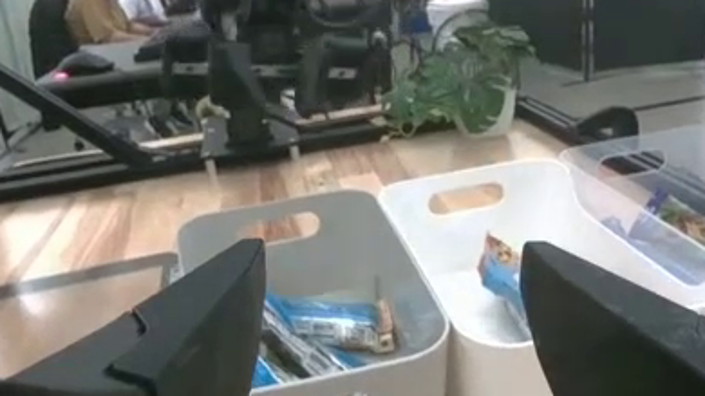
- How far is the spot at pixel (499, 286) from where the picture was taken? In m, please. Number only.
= 0.393
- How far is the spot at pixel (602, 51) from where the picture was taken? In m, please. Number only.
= 3.535
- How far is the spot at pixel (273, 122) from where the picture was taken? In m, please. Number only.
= 0.782
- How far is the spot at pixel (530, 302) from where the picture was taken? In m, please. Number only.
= 0.104
